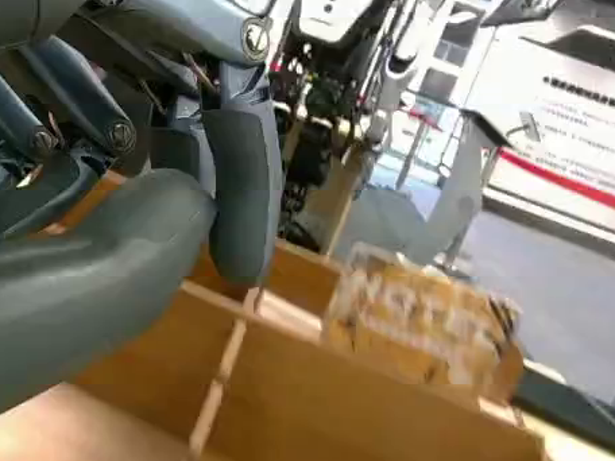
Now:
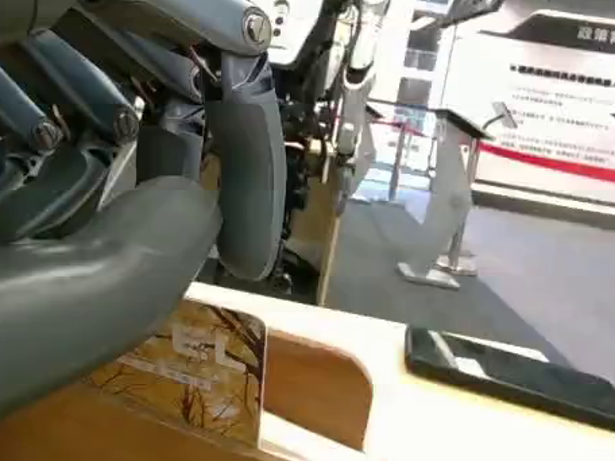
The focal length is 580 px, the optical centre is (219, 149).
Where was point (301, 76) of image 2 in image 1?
[343, 56]
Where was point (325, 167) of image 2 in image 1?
[348, 150]
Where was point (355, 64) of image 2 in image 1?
[400, 53]
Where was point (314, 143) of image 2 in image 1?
[344, 124]
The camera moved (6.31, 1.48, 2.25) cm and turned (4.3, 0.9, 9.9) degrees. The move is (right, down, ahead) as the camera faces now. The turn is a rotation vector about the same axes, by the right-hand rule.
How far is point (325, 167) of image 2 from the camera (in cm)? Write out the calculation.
Match in image 1: (348, 150)
Lens distortion: small
Corrected for the turn = (348, 150) rotated by (-4.3, -0.9, -9.9) degrees = (341, 172)
Disparity in x = 341 - 325 = 16 px
Pixels from centre = 341 - 219 = 122 px
Depth = (focal length × move right - pixels from centre × move ahead) / disparity = (580 × 6.31 - 122 × 2.25) / 16 = (3659.8 - 274.5) / 16 = 3385.3 / 16 = 211.6 cm
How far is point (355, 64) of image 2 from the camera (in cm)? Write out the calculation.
Match in image 1: (400, 53)
Lens distortion: small
Corrected for the turn = (400, 53) rotated by (-4.3, -0.9, -9.9) degrees = (373, 69)
Disparity in x = 373 - 355 = 18 px
Pixels from centre = 373 - 219 = 154 px
Depth = (focal length × move right - pixels from centre × move ahead) / disparity = (580 × 6.31 - 154 × 2.25) / 18 = (3659.8 - 346.5) / 18 = 3313.3 / 18 = 184.1 cm
